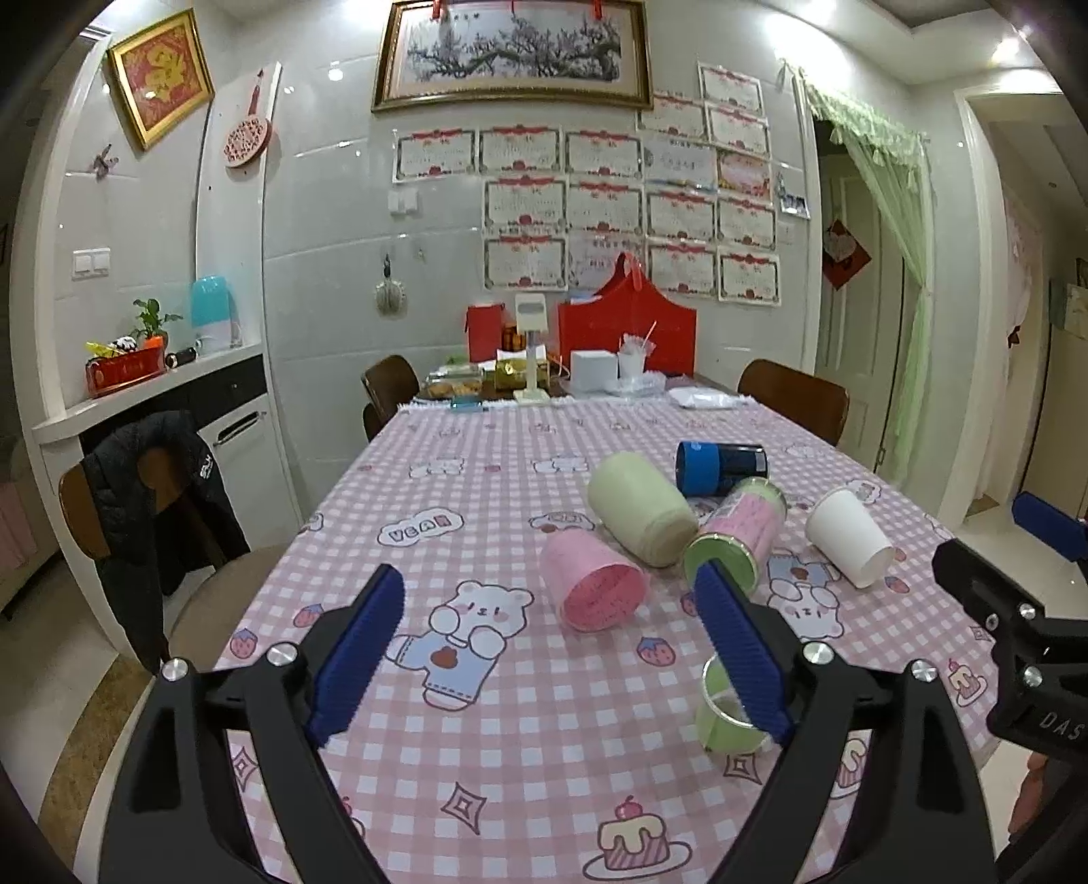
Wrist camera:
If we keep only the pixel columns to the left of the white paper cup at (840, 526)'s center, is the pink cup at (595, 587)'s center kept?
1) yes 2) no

1

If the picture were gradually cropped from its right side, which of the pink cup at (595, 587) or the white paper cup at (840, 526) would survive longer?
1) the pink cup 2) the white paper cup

1

